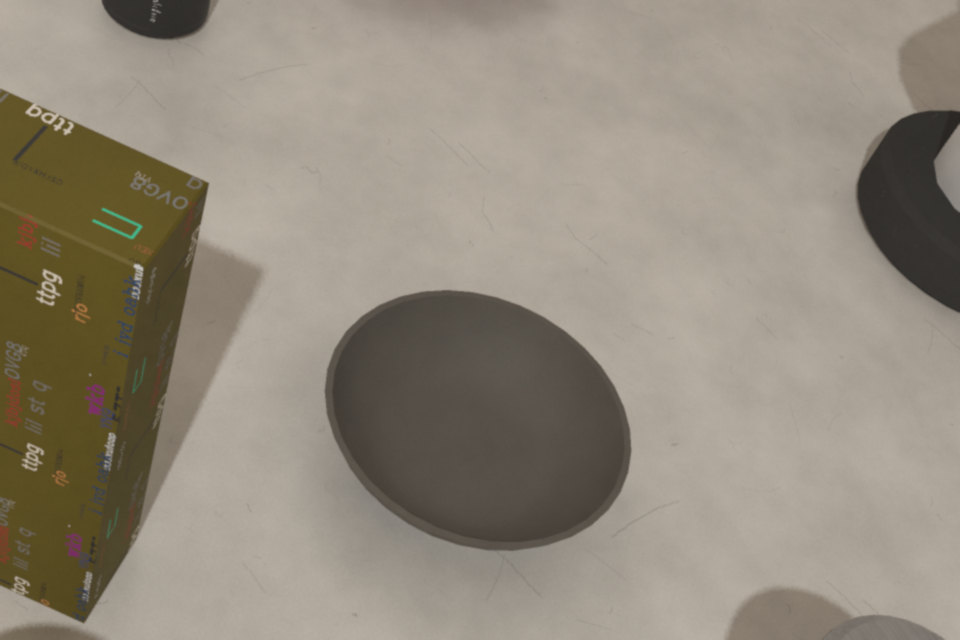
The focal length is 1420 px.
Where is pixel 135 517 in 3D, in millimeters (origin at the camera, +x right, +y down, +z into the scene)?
(-122, 70, 502)

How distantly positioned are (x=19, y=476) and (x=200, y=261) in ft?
0.63

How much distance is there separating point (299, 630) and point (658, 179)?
33.6cm

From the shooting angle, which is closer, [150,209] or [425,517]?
[150,209]

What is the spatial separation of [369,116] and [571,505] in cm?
24.5

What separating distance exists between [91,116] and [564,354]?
247 millimetres

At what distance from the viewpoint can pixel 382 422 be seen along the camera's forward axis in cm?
58.5

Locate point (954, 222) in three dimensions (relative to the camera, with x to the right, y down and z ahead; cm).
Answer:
(24.6, -5.1, 73.8)

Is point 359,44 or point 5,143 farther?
point 359,44

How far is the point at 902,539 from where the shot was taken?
2.074 feet

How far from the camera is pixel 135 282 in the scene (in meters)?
0.37

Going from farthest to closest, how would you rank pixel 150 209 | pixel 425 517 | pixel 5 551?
pixel 425 517, pixel 5 551, pixel 150 209

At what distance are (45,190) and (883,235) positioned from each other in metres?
0.50

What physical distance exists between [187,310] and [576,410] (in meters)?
0.17

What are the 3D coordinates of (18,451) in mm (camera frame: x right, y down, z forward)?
(-141, 40, 436)

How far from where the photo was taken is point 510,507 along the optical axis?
1.893 ft

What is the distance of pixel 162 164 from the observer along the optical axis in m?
0.39

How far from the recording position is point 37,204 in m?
0.37

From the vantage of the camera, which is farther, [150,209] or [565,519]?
[565,519]

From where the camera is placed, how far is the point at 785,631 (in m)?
0.58

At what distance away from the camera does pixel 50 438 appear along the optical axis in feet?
1.40

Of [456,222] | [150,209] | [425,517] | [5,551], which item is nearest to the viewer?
[150,209]

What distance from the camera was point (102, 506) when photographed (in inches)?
17.41
